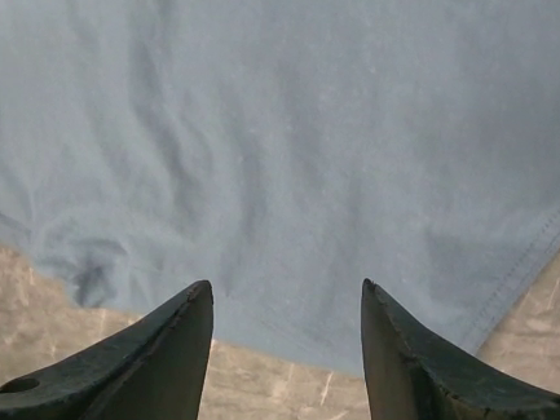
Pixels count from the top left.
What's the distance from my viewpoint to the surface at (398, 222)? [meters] 0.240 m
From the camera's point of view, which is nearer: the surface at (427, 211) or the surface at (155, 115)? The surface at (427, 211)
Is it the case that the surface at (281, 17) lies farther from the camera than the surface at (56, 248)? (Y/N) N
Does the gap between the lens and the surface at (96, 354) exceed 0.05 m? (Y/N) Y
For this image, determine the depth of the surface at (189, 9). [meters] 0.265 m
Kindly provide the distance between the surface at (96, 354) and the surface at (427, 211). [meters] 0.176 m
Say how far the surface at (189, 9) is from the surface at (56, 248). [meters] 0.192 m
